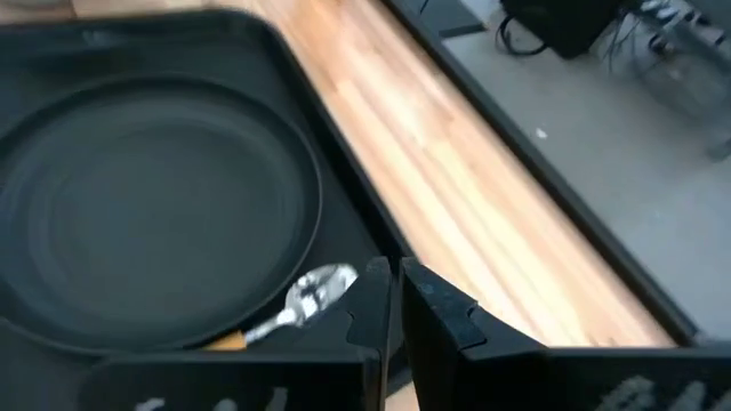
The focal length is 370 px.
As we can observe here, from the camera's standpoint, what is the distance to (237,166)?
34.2 cm

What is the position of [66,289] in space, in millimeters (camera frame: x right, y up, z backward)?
(-210, -57, -260)

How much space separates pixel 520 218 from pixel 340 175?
203 mm

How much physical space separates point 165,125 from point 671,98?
2.898m

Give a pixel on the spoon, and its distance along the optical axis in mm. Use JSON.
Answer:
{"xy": [308, 293], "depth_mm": 278}

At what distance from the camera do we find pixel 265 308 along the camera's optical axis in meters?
0.285

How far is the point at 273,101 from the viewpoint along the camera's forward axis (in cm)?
40.9

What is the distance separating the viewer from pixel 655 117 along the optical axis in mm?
2127

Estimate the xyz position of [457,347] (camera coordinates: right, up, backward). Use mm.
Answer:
(16, -23, -61)

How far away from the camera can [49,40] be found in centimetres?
37.4

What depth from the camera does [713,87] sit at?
7.655 feet

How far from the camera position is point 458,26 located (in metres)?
2.136

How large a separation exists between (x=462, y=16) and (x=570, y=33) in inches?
23.97

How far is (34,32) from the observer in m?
0.367

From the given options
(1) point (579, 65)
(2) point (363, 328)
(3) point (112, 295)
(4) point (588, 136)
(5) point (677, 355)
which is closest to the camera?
(5) point (677, 355)

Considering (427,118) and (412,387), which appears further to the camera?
(427,118)

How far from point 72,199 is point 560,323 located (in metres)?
0.440

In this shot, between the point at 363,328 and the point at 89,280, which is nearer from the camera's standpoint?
the point at 363,328
